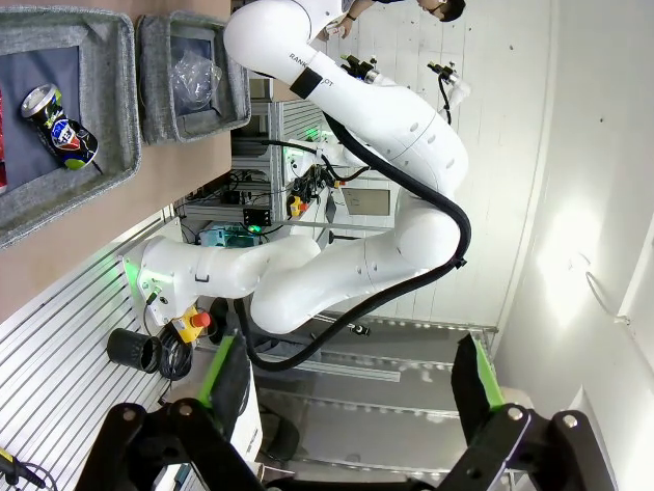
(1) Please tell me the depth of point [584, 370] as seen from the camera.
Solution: 1.84 meters
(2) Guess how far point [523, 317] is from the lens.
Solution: 3.02 meters
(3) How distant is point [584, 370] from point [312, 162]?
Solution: 2.06 meters
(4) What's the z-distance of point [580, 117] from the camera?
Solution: 2.17 meters
